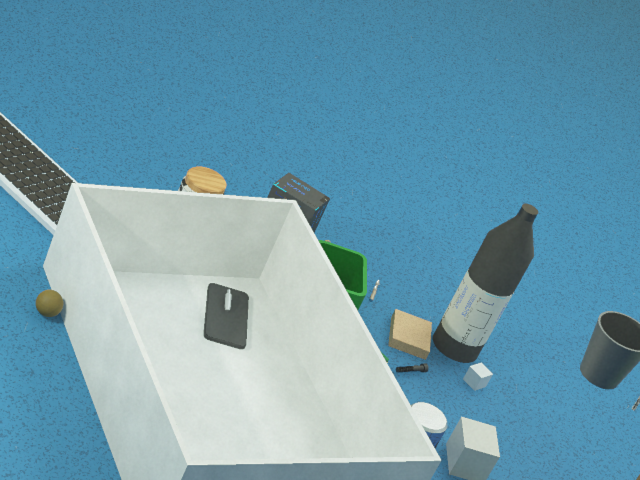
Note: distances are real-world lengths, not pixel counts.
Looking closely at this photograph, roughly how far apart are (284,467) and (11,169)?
0.861 meters

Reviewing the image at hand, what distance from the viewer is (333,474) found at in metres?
2.192

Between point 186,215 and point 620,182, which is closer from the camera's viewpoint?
point 186,215

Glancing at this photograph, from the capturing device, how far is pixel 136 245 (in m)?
2.598

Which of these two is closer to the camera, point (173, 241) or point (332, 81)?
point (173, 241)

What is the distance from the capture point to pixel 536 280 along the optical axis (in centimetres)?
309.7

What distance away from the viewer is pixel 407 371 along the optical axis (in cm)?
269.1

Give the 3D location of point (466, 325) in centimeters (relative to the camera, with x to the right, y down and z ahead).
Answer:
(25.3, 14.7, 273.8)

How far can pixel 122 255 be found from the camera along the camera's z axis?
2.601m

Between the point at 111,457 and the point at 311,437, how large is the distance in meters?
0.345

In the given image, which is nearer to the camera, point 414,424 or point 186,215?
point 414,424

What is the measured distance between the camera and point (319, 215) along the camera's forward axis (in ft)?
9.094

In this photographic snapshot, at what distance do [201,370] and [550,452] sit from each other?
61.8cm

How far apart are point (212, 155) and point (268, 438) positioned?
0.766 m

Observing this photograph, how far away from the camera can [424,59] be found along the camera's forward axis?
145.86 inches

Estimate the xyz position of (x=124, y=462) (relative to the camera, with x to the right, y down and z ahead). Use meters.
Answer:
(-0.276, 0.314, 2.239)

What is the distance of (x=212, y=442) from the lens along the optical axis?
237.2 cm
